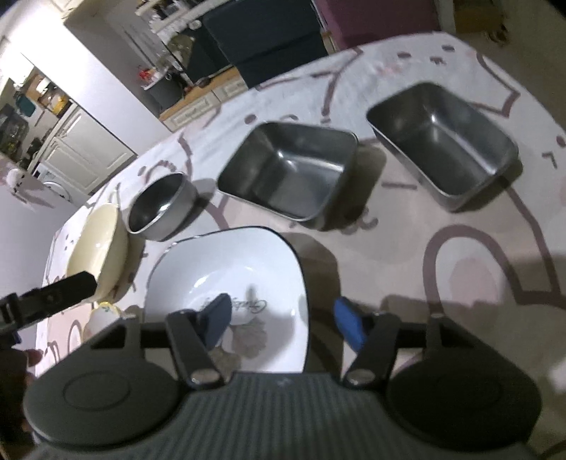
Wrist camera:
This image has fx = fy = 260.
Estimate the true distance between the surface at (226, 66) and the surface at (328, 415). No need to be exact.
84 in.
Report the point-to-point distance between the surface at (114, 283) and the white square plate at (244, 265). No need to be exact.
9 in.
Nearer to camera: the surface at (94, 421), or the surface at (219, 361)?
The surface at (94, 421).
What's the distance to the white square plate at (244, 265) from the camera position? No need to be exact.
10 in.
How far are the surface at (94, 421) and the surface at (225, 219) from each other? No need to be exact.
11 in.
I want to know how far the surface at (114, 283) is from the camera. No need to be exact.
13 in.
Measure the straight-line distance from the surface at (206, 183) to the surface at (219, 361). No need to be exact.
9 in.
